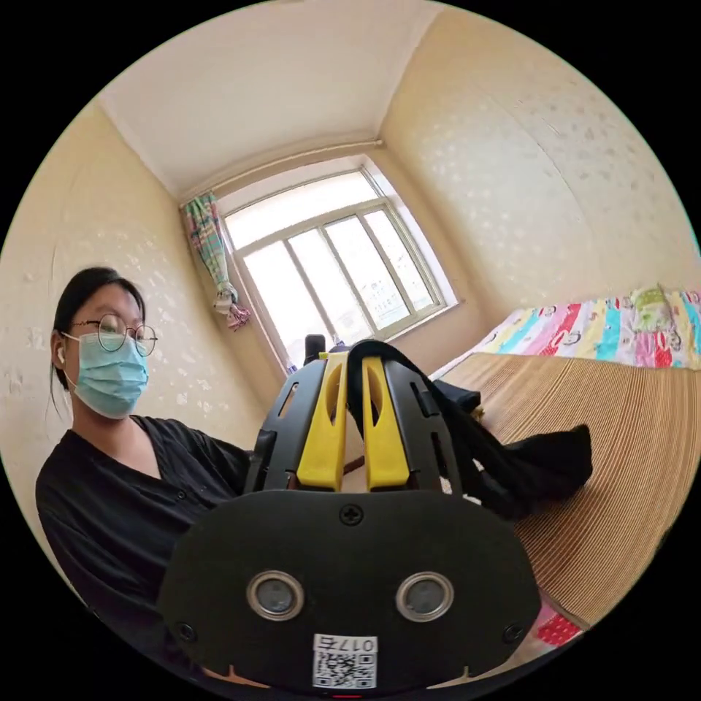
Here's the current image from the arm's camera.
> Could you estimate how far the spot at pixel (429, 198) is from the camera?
Looks like 1.780 m.
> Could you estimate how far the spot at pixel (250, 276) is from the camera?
Looks like 1.826 m.
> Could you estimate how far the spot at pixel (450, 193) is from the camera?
Looks like 1.521 m.
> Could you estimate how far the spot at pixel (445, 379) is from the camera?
Looks like 1.261 m.
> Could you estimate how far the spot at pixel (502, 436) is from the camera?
Looks like 0.594 m.
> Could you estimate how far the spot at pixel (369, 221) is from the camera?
Looks like 2.056 m.
